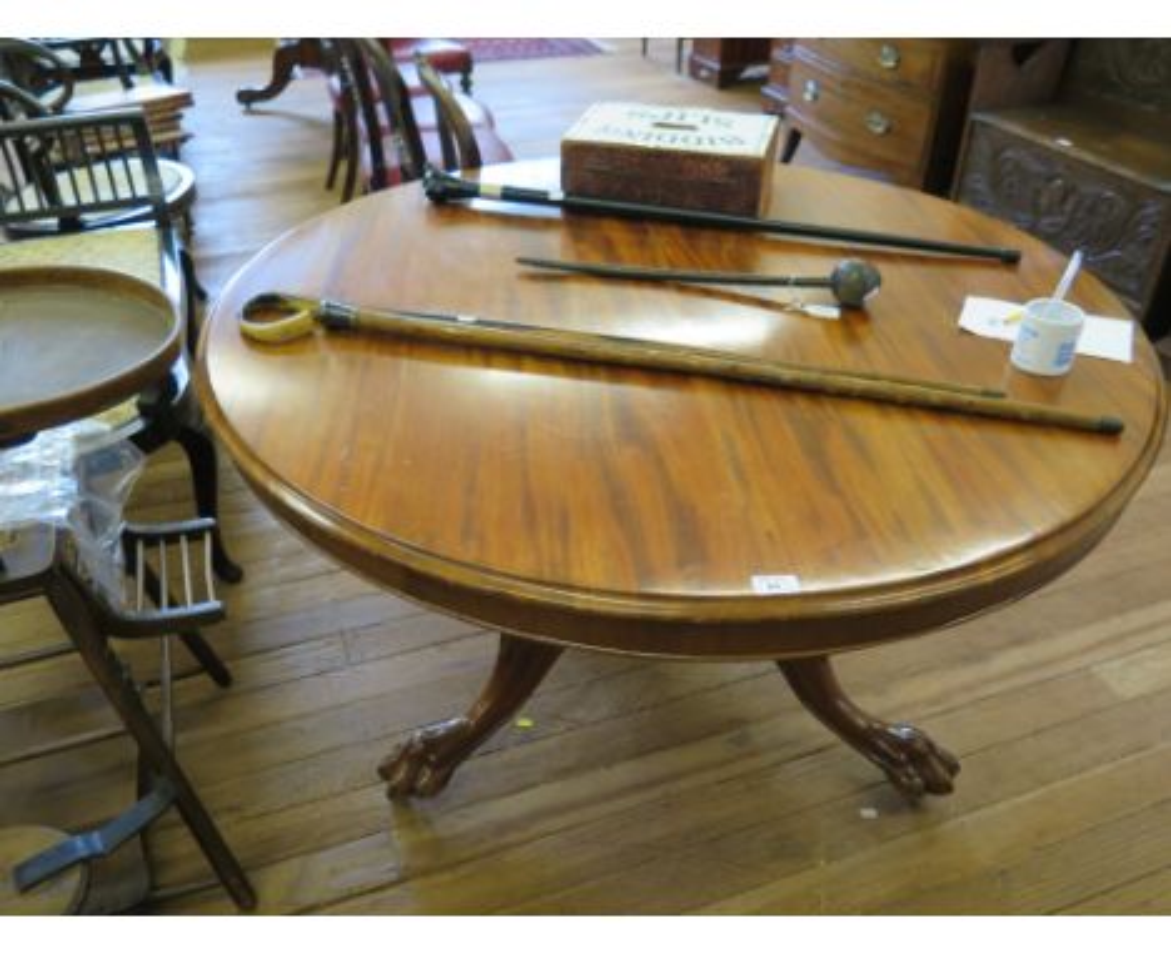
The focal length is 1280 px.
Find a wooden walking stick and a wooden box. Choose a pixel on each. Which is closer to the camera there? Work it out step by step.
Wooden walking stick: at (646, 354), depth ≈ 127.3 cm
Wooden box: at (671, 156), depth ≈ 156.2 cm
Depths: 127.3 < 156.2
Closer to the camera: wooden walking stick
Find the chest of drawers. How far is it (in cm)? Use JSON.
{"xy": [884, 106], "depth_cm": 283.3}
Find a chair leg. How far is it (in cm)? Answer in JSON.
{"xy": [146, 732], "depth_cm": 134.7}
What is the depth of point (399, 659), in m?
1.811
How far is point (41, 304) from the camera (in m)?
1.343
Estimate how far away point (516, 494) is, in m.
1.116
